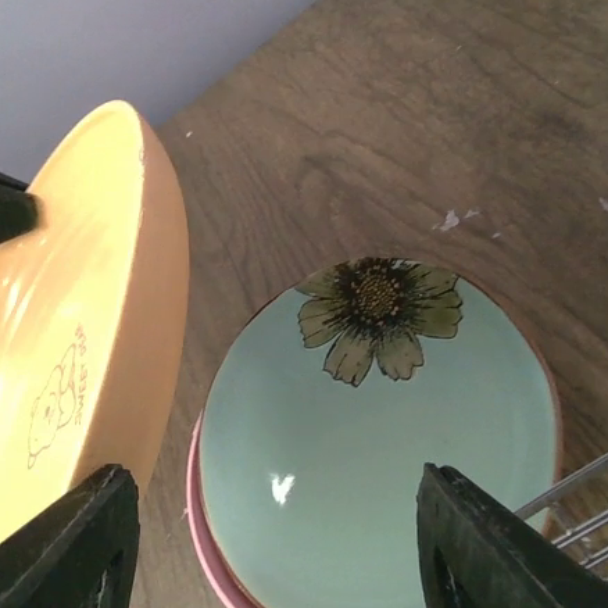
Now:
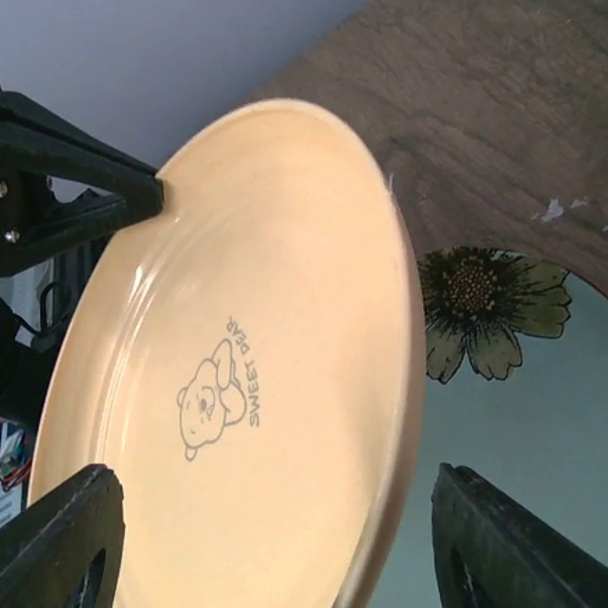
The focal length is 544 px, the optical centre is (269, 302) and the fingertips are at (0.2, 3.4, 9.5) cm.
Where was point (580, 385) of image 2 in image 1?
[472, 379]
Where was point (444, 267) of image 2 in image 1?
[352, 277]
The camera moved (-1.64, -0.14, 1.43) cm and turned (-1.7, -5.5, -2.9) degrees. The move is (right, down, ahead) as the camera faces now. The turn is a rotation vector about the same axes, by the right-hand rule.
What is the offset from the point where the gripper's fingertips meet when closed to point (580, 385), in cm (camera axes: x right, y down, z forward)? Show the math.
In image 1: (472, 379)
Lens distortion: small
With the camera's turn undone = (472, 379) rotated by (1.7, 5.5, 2.9) degrees = (529, 377)
Disparity in x = 529 − 580 = -51 px
Pixels from centre = 529 − 269 = 260 px
Depth = (focal length × move right − pixels from centre × move ahead) / disparity = (544 × (-1.64) − 260 × 1.43) / (-51) = (-892.16 − 371.8) / (-51) = -1263.96 / (-51) = 24.8 cm
Right of the camera ≈ 14.4 cm
Down from the camera ≈ 3.8 cm
From the fingertips = (right, down, depth) − fingertips = (14.4, 3.8, 24.8) − (0.2, 3.4, 9.5) = (14.2, 0.4, 15.3) cm
Is that point where the fingertips would close? no
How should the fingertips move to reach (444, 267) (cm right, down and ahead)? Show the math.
In image 1: (352, 277)
Lens distortion: small
With the camera's turn undone = (352, 277) rotated by (1.7, 5.5, 2.9) degrees = (408, 266)
Disparity in x = 408 − 444 = -36 px
Pixels from centre = 408 − 269 = 139 px
Depth = (focal length × move right − pixels from centre × move ahead) / disparity = (544 × (-1.64) − 139 × 1.43) / (-36) = (-892.16 − 198.77) / (-36) = -1090.93 / (-36) = 30.3 cm
Right of the camera = (x − centre x) × depth / focal length = (444 − 269) × 30.3 / 544 = 9.7 cm
Down from the camera = (y − centre y) × depth / focal length = (267 − 302) × 30.3 / 544 = -1.9 cm
From the fingertips = (right, down, depth) − fingertips = (9.7, -1.9, 30.3) − (0.2, 3.4, 9.5) = (9.5, -5.3, 20.8) cm
Is that point where the fingertips would close? no
